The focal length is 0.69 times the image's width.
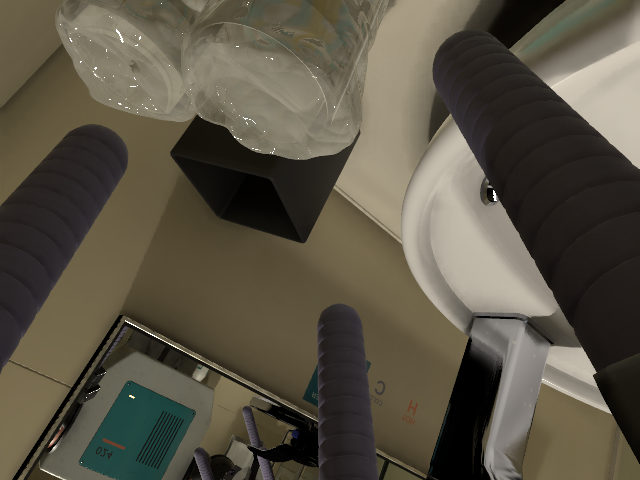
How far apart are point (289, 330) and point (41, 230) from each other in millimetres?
332

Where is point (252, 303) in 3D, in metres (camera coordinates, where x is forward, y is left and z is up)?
(0.392, 0.059, -0.055)

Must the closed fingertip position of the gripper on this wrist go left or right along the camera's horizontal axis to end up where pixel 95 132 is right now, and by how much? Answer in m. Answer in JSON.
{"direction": "left", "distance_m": 0.052}

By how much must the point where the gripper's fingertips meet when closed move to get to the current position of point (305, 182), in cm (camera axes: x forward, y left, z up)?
(15.8, 0.3, 2.2)

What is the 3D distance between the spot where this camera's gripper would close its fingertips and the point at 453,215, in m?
0.165

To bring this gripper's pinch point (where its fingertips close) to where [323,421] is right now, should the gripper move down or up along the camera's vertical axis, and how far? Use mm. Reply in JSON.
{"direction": "down", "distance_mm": 71}

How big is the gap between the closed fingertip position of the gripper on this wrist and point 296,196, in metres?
0.152

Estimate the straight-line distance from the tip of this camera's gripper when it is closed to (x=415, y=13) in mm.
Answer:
171

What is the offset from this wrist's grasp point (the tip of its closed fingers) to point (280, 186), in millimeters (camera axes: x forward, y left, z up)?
(129, 18, 16)

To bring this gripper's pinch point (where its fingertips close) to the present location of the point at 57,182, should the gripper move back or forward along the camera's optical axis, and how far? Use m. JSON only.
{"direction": "back", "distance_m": 0.042}

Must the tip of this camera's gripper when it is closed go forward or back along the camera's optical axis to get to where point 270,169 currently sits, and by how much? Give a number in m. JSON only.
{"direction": "forward", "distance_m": 0.122}

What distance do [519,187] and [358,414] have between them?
94 mm

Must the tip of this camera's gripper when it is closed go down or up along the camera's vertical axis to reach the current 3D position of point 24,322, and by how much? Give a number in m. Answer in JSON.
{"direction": "down", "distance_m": 0.031}

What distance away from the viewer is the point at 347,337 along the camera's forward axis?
155 mm

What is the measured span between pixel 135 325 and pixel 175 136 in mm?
156

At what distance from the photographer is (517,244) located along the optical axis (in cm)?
30.9

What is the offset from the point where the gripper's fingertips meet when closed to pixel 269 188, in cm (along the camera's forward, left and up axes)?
(21.7, 3.4, 2.5)

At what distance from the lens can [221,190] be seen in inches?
13.67

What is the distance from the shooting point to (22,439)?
294 mm

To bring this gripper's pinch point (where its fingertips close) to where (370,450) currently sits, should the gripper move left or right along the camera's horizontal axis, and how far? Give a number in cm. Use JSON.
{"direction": "right", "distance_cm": 2.0}
